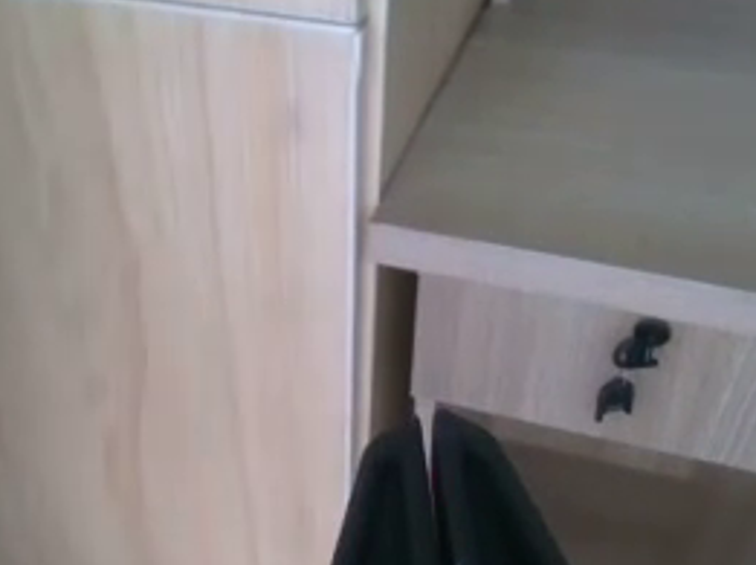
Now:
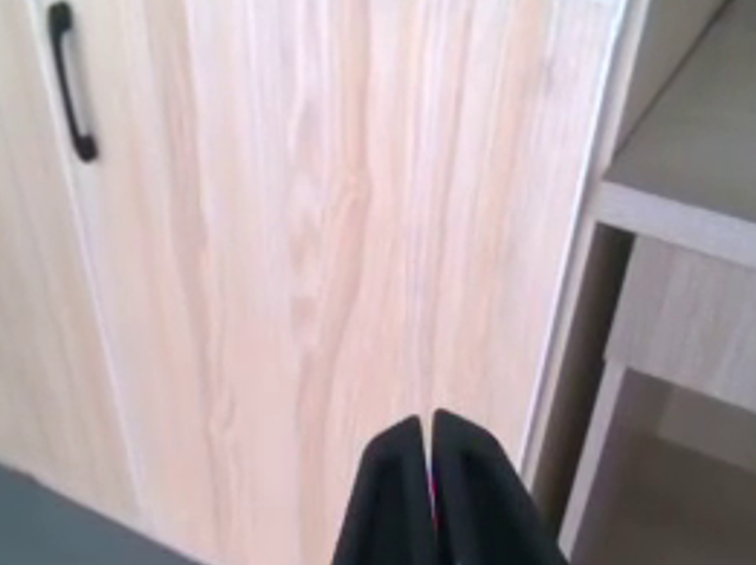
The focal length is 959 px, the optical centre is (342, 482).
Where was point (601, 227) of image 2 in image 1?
[381, 269]
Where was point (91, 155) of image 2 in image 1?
out of view
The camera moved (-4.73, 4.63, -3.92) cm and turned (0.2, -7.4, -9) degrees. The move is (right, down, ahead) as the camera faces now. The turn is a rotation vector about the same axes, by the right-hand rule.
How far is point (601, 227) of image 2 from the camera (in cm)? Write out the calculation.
Match in image 1: (381, 269)
Lens distortion: small
With the camera's turn undone = (381, 269) rotated by (-0.2, 7.4, 9) degrees = (539, 288)
Shift in x = 539 - 601 = -62 px
Pixels from centre = 539 - 342 = 197 px
Depth = (focal length × move right - pixels from centre × move ahead) / shift = (959 × (-4.73) - 197 × (-3.92)) / (-62) = (-4536.07 - (-772.24)) / (-62) = -3763.83 / (-62) = 60.7 cm
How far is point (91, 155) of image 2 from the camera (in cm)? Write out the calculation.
Match in image 1: out of view, so can't triangulate
Estimated depth ≈ 74.9 cm
